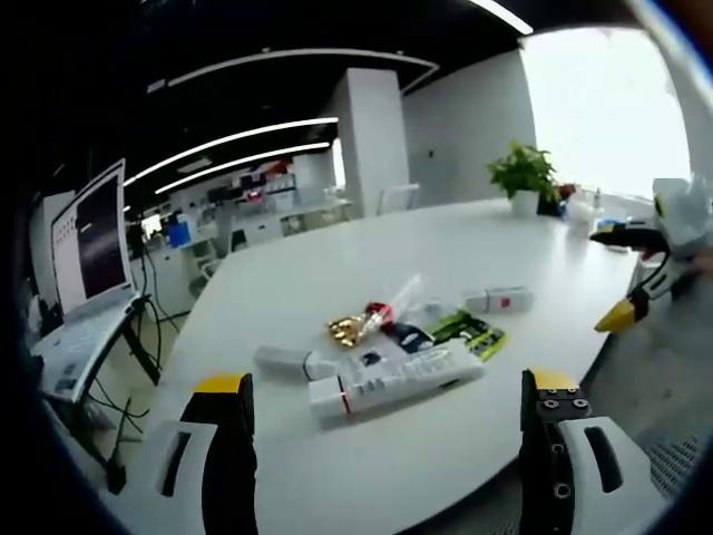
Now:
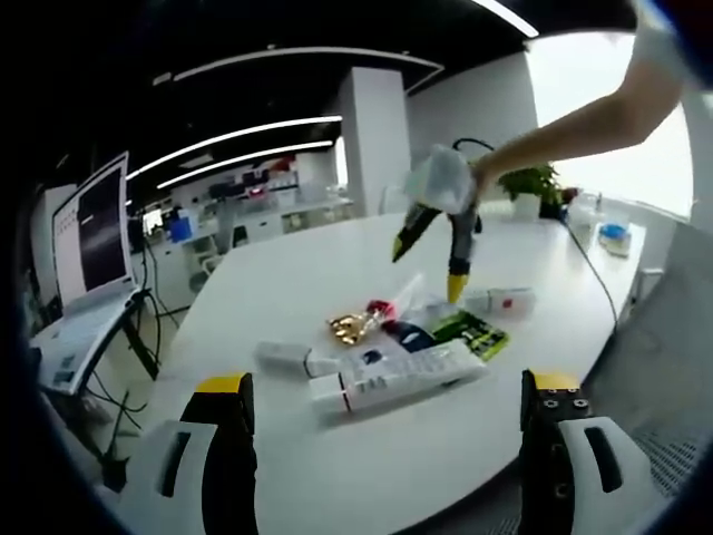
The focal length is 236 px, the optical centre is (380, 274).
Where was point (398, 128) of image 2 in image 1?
[394, 129]
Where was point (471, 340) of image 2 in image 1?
[470, 340]
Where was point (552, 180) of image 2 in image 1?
[549, 176]
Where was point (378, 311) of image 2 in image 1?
[376, 313]
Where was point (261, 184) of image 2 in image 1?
[259, 187]
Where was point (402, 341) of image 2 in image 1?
[401, 342]
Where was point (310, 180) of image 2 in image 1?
[307, 182]
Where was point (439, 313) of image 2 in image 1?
[438, 314]
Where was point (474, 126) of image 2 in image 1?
[470, 125]
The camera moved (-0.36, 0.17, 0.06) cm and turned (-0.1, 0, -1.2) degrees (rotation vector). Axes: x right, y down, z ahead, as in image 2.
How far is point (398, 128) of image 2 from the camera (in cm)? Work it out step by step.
Same point in image 1: (394, 129)
Lens distortion: too large to triangulate
Depth ≈ 250.9 cm
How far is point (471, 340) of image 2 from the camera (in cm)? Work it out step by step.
Same point in image 1: (470, 340)
Lens distortion: too large to triangulate
Depth ≈ 28.1 cm
